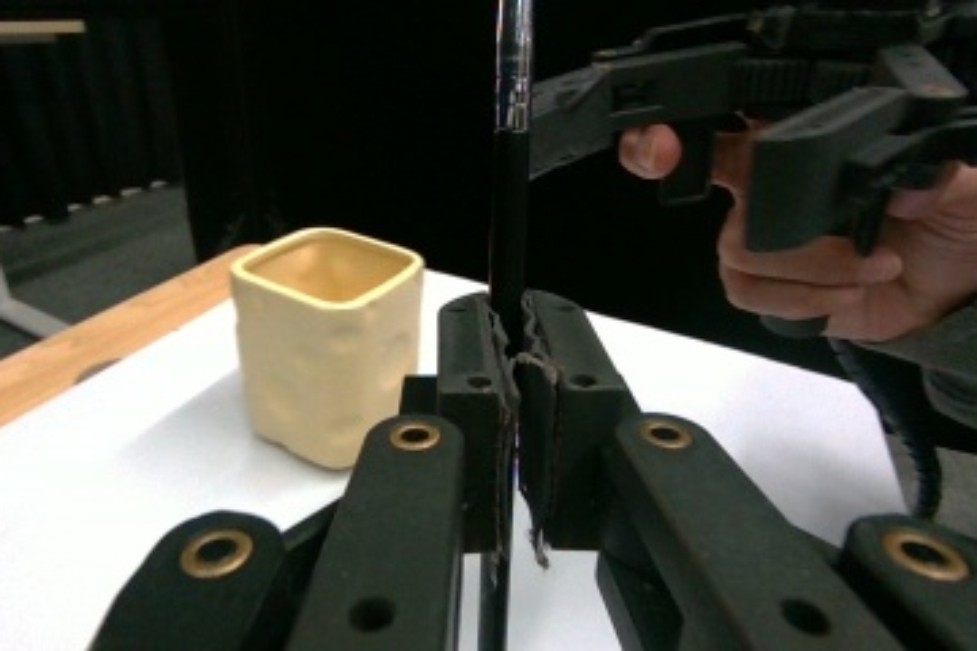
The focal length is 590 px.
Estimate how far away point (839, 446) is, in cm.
39.8
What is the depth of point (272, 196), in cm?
140.7
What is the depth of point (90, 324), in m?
0.48
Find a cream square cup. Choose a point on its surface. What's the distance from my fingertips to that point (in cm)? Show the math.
Where the fingertips would meet: at (500, 365), depth ≈ 11.4 cm
Cream square cup: at (329, 283), depth ≈ 36.6 cm
Forward = object depth - fingertip depth = 36.6 - 11.4 = 25.2 cm
Right of the fingertips ≈ -8.4 cm
Down from the fingertips ≈ -3.4 cm
Total distance = √(forward² + right² + down²) = √(25.2² + (-8.4)² + (-3.4)²) = 26.8 cm
